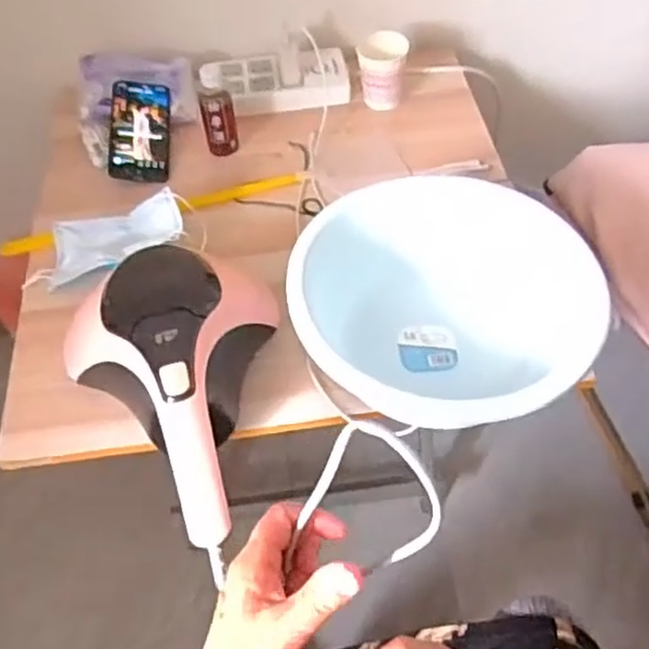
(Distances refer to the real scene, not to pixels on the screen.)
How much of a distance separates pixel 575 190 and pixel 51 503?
1.03 metres

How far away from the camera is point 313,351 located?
2.092 feet

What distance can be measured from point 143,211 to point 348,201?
0.27 m

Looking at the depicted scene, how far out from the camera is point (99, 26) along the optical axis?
141.3cm

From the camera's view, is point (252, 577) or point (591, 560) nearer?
point (252, 577)

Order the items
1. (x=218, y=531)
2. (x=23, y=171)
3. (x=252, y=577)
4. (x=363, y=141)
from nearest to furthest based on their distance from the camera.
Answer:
(x=252, y=577) < (x=218, y=531) < (x=363, y=141) < (x=23, y=171)

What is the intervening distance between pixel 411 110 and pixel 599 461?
704mm

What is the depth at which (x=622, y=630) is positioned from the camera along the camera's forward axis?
1.16 metres

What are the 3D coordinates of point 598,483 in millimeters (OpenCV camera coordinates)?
(485, 282, 1246)

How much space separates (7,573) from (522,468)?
92.3 cm

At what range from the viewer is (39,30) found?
4.420ft

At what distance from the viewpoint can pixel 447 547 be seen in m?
1.26

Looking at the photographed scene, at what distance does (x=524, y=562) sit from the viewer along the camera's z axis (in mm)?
1231

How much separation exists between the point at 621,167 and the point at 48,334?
0.78m

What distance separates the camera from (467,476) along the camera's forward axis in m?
1.28

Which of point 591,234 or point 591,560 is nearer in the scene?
point 591,234

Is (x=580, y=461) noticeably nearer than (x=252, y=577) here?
No

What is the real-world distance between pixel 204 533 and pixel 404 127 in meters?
0.66

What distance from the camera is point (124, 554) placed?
1.19 meters

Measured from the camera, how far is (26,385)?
746mm

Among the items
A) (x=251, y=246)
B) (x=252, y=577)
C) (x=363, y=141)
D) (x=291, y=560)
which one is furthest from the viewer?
(x=363, y=141)

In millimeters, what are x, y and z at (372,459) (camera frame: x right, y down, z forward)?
(84, 234, 1226)

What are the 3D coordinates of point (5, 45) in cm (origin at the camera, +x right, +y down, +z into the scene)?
(-59.7, -52.1, 131.2)
